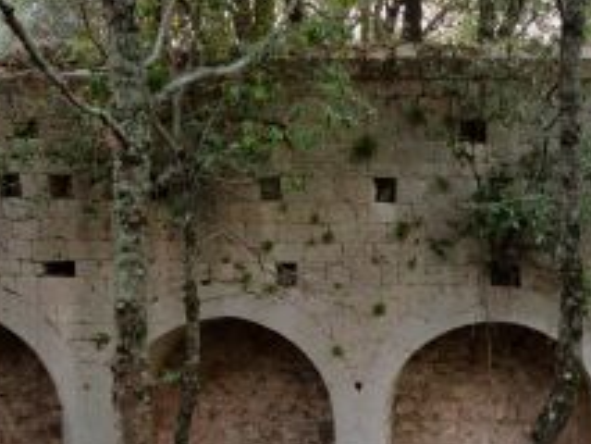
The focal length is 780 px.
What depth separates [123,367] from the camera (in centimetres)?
581

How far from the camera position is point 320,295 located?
777 cm

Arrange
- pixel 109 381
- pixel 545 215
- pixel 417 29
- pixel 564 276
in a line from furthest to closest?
pixel 417 29, pixel 109 381, pixel 545 215, pixel 564 276

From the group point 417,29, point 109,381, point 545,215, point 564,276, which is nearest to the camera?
point 564,276

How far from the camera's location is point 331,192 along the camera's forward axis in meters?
7.76

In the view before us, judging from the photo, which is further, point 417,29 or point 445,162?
point 417,29

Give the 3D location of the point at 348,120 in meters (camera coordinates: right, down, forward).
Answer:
(0.52, -0.90, 7.06)

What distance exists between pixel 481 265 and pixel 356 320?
1.35m

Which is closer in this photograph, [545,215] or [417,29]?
[545,215]

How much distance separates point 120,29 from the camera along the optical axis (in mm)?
5740

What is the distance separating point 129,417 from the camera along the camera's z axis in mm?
5848

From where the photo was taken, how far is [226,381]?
8.75 meters

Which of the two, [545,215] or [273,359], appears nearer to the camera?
[545,215]

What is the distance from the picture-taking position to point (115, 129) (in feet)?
18.4

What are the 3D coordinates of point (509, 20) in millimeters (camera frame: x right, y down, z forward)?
(2701, -2521, 9517)

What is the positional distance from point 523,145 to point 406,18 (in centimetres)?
331

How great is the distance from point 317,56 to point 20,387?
497 centimetres

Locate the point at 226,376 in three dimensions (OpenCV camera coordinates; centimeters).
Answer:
(-68, 169, 873)

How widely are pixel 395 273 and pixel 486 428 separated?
2.10 metres

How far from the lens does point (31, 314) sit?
8404 millimetres

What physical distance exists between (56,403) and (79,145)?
296 cm

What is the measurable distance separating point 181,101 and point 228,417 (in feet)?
11.6

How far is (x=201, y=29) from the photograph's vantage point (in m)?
7.11
